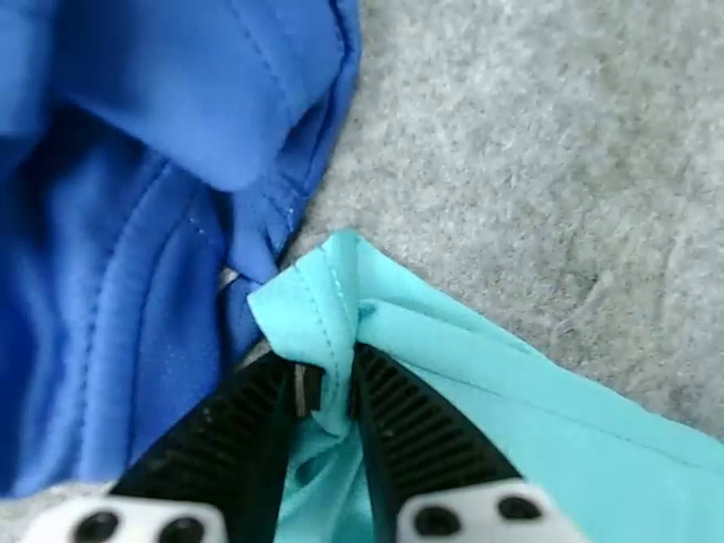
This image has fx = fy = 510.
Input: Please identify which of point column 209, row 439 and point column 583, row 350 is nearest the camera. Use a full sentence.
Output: Between point column 583, row 350 and point column 209, row 439, the nearer to the camera turns out to be point column 209, row 439.
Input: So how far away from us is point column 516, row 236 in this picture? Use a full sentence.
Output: In camera coordinates, point column 516, row 236 has a depth of 0.14 m.
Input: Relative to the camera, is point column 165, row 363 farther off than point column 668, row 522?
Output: no
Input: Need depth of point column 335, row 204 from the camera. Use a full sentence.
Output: Point column 335, row 204 sits 0.13 m from the camera.
